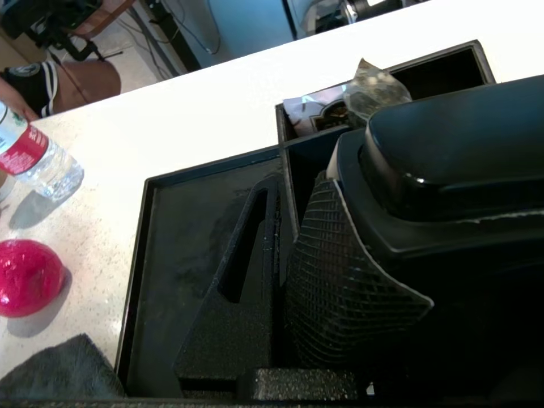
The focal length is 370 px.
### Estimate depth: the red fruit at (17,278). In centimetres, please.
36.3 centimetres

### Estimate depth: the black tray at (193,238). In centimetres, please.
38.8 centimetres

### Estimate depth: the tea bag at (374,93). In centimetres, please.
25.8 centimetres

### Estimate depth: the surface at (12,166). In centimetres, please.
43.9 centimetres

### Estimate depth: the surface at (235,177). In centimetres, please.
41.1 centimetres

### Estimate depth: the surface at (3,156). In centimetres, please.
42.6 centimetres

